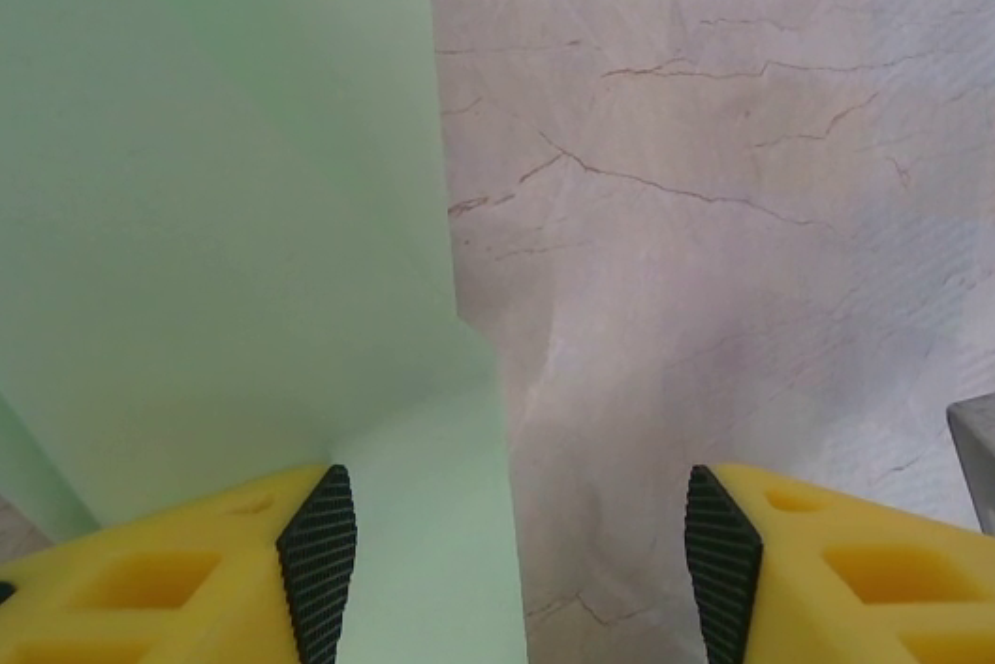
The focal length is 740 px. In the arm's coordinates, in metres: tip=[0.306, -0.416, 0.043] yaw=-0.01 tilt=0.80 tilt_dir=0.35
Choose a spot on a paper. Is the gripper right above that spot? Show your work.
Paper: pixel (183, 143)
Spot straight below the gripper: (380, 422)
Error right in the image: about -0.024 m
Error up in the image: about 0.045 m
Image right, in the arm's axes = (cos(yaw), sin(yaw)) = (cos(-0.01), sin(-0.01)) = (1.000, -0.010)
Image up, in the arm's axes = (-sin(yaw), cos(yaw)) = (0.010, 1.000)
Move = error right * image right + error up * image up = -0.024 * (1.000, -0.010) + 0.045 * (0.010, 1.000) = (-0.024, 0.045) m
New position = tip + move = (0.306, -0.416) + (-0.024, 0.045) = (0.282, -0.371) m
Distance to move = sqrt((-0.024)^2 + 0.045^2) = 0.051 m
Lined up (within 0.02 m)? 0.051 >= 0.02, so no
